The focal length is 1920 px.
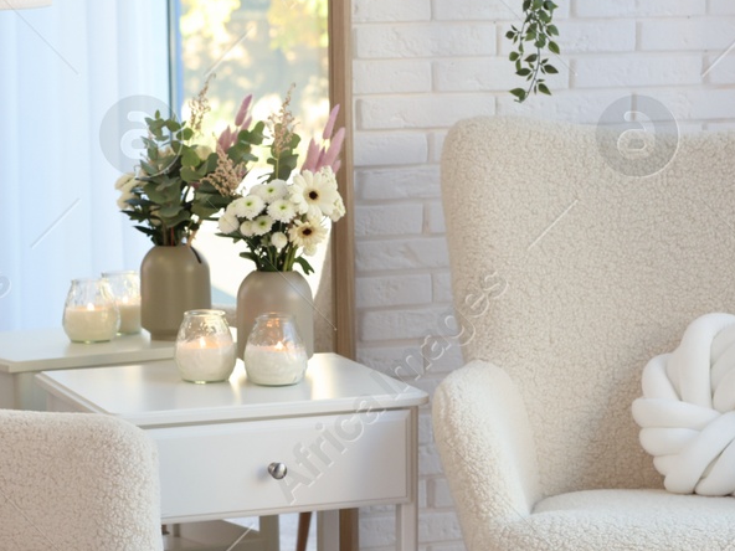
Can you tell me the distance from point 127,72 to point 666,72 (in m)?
0.98

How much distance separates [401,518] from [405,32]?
2.88ft

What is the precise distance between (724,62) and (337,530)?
1.09 metres

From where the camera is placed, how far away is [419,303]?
329cm

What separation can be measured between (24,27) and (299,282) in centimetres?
58

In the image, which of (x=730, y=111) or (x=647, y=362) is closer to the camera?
(x=647, y=362)

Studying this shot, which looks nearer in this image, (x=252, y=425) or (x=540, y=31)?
(x=252, y=425)

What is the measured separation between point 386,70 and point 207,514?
3.01 ft

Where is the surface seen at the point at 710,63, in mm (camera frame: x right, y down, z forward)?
(609, -375, 3421)

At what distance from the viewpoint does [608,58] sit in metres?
3.36

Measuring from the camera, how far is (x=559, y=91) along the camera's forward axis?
10.9 feet

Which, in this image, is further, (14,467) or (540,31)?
(540,31)

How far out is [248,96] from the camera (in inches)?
122

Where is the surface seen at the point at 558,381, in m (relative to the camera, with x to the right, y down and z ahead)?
(0.29, 0.16, 2.92)

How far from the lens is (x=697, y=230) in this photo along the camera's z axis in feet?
9.73

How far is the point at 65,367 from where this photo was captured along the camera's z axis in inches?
116

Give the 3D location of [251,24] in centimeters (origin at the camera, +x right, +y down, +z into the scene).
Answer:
(-19, -40, 309)

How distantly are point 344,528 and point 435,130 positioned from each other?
0.69 metres

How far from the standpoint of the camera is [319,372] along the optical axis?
2.92m

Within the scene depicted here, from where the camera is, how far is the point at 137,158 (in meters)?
3.03

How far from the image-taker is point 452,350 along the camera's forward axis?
3.29 meters
